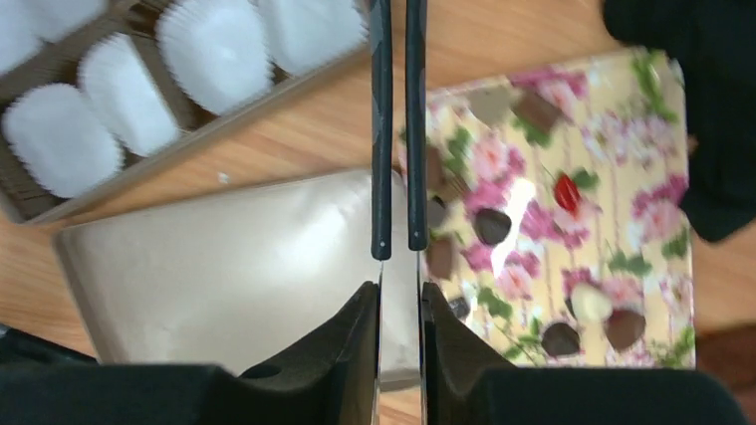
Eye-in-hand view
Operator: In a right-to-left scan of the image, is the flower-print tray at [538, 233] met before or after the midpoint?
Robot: before
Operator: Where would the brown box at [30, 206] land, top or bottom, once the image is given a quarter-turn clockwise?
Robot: top
